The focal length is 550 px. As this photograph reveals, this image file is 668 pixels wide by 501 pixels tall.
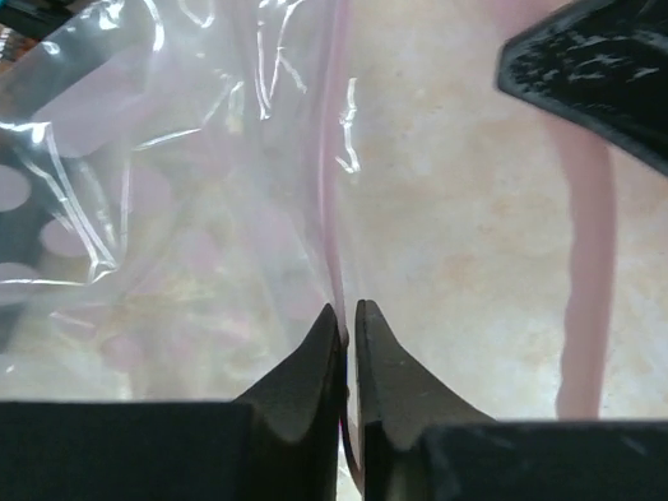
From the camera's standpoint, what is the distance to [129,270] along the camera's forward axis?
1.092 ft

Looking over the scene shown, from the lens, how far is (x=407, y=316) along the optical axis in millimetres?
335

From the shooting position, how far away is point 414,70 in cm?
33.6

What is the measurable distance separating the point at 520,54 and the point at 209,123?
0.785ft

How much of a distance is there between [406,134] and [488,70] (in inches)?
2.58

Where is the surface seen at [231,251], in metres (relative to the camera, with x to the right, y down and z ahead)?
(-0.062, 0.001, 0.335)

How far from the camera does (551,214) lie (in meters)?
0.34

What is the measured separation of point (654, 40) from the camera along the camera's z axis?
105 mm

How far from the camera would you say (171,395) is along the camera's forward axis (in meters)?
0.33

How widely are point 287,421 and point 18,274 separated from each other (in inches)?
11.64

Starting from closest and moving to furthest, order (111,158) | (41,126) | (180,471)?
1. (180,471)
2. (41,126)
3. (111,158)

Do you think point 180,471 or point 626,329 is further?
point 626,329

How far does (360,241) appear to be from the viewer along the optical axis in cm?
33.5

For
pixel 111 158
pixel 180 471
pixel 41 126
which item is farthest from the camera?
pixel 111 158

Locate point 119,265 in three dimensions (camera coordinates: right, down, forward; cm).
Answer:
(-12.8, 0.9, 33.2)

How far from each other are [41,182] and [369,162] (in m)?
0.18

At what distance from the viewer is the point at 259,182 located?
335mm

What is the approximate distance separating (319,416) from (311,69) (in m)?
0.29

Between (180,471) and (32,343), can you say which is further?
(32,343)

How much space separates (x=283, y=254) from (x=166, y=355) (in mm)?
93

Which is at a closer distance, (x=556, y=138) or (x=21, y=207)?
(x=21, y=207)

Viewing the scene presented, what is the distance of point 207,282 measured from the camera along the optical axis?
33.5cm

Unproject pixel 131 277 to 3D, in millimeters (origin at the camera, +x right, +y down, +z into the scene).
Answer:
(-121, 16, 333)
